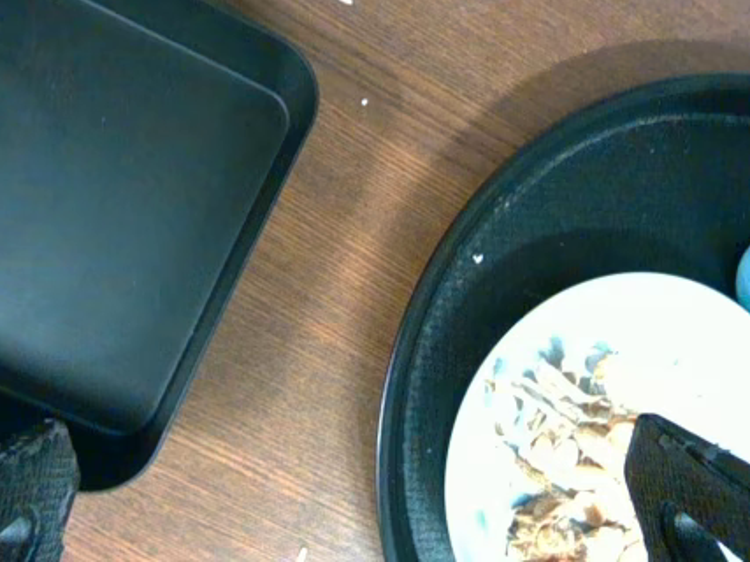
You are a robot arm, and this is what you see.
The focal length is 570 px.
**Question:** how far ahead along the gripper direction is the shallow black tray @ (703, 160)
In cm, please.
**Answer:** approx. 21.2 cm

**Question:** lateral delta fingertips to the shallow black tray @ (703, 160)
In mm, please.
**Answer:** 179 mm right

